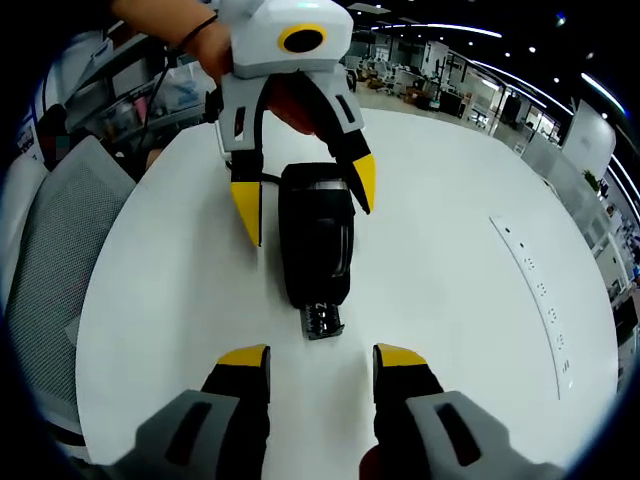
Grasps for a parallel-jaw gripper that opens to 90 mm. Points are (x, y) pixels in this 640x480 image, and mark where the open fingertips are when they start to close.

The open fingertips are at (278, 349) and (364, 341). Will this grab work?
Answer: No

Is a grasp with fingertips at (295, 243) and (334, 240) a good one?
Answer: No

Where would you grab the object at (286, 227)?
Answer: [[262, 246], [366, 239]]

